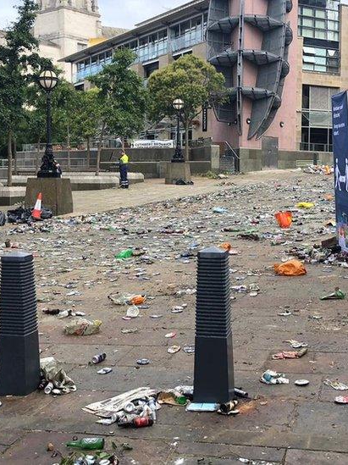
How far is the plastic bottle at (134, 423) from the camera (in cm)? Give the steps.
Opposite edges: (118, 424), (154, 420)
True size: about 23.6 cm
Apparent size = sqrt((154 - 118)^2 + (424 - 420)^2) = 36 px
Focal length: about 670 px
Distance = focal length * true size / apparent size = 670 * 23.6 / 36 = 439.2 cm
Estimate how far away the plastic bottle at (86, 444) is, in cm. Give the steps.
Opposite edges: (66, 443), (105, 443)
True size: about 23.3 cm
Apparent size = 105 - 66 = 39 px
Distance = focal length * true size / apparent size = 670 * 23.3 / 39 = 400.3 cm
